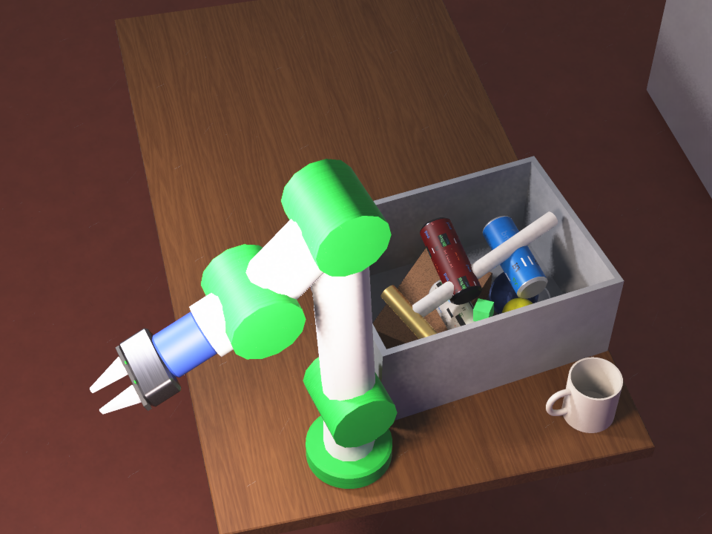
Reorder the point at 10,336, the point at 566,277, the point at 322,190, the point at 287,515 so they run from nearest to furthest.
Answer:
the point at 322,190 < the point at 287,515 < the point at 566,277 < the point at 10,336

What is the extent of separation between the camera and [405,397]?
6.721 feet

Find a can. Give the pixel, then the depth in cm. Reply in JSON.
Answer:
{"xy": [450, 259], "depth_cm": 208.0}

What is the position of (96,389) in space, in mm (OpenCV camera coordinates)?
(-329, 154, 1703)

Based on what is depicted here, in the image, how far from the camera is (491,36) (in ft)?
12.776

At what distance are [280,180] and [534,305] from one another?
0.620 metres

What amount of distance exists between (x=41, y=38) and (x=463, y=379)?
2.246 m

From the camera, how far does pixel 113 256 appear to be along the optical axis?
3296 mm

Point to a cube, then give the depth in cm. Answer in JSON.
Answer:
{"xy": [483, 309], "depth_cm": 206.3}

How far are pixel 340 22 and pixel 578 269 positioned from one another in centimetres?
86.1

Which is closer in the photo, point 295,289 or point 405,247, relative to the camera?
point 295,289

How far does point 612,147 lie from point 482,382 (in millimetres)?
1635

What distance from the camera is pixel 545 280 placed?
2101 mm

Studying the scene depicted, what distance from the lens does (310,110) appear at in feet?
8.425

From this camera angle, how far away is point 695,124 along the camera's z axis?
346.9cm

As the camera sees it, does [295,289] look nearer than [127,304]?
Yes

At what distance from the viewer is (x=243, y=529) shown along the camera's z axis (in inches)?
76.72

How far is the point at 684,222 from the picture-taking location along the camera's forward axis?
3394 mm

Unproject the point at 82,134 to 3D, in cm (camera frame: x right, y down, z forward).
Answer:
(-73.0, -35.4, 359.2)
